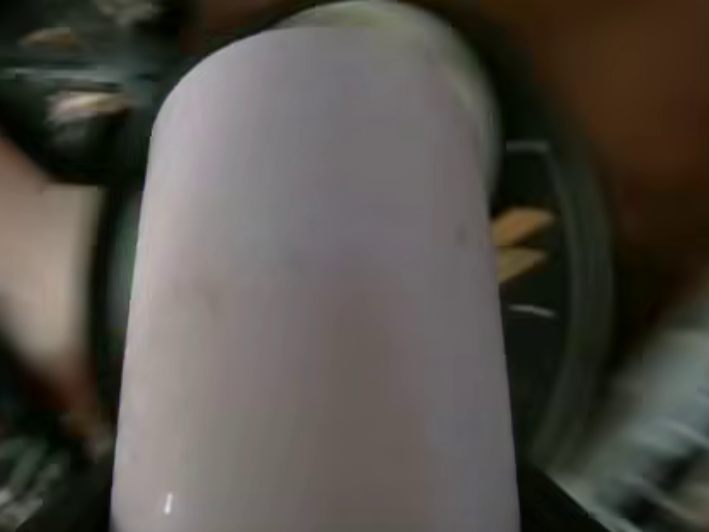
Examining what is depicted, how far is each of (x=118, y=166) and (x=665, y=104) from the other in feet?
1.238

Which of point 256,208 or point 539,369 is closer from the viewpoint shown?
point 256,208

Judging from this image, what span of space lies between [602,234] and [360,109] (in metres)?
0.220

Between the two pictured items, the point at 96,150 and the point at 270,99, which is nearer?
the point at 270,99

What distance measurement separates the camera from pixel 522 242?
0.301 meters

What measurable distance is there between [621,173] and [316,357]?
0.267 metres

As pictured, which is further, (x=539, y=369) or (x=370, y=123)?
(x=539, y=369)

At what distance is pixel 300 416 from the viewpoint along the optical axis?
2.63 inches

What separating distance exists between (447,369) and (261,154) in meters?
0.041

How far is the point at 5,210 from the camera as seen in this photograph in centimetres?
50.3

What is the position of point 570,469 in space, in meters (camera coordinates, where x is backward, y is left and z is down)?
(-0.273, -0.104, 0.099)

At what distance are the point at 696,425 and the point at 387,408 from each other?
0.813ft

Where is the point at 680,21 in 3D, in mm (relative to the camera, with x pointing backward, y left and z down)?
(-289, -161, -121)

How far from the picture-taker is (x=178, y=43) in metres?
0.423

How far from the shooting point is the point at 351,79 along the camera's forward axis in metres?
0.090

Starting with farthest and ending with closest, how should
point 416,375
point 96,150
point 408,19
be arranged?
point 96,150, point 408,19, point 416,375

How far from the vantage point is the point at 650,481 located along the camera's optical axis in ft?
0.863

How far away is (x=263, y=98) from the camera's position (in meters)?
0.086

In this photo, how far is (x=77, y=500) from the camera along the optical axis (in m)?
0.077

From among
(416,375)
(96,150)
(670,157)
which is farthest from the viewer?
(96,150)

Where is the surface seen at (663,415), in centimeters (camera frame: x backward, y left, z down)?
(-26.4, -14.2, 6.9)

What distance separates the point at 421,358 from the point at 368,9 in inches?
12.30

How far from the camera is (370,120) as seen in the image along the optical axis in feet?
0.288
